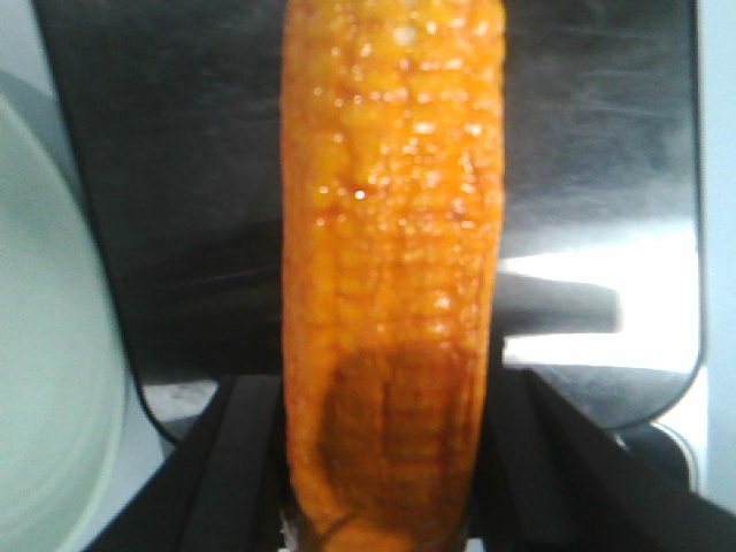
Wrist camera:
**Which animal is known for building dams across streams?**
The beaver is known for building dams across streams.

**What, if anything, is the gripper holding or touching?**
The gripper appears to be holding an orange-yellow ear of corn between its dark fingers.

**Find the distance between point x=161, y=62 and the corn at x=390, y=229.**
Close to 71 mm.

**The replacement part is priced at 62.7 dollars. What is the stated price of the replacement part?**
62.7 dollars

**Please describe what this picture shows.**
The picture shows a glossy orange-yellow ear of corn between dark gripper fingers, above a shiny black rectangular surface with rounded corners, with part of a pale green rounded object at the left.

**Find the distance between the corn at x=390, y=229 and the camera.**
About 88 mm.

